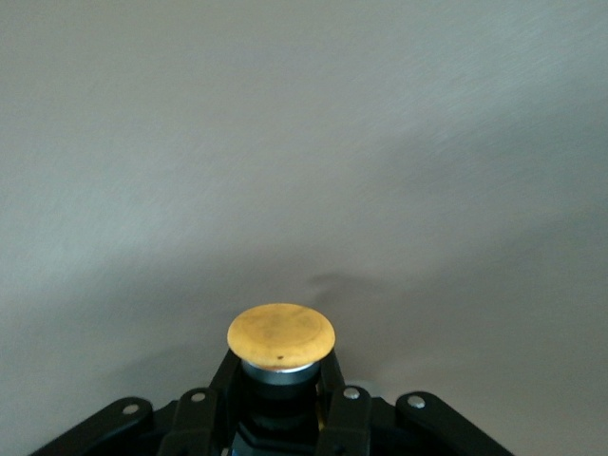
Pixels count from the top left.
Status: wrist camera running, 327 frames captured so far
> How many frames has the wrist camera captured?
327 frames
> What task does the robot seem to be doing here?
No clear task; the surface looks empty
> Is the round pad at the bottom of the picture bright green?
No, it's yellow
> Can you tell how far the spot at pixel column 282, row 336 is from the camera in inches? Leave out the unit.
5.2
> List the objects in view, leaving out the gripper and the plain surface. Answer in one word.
None
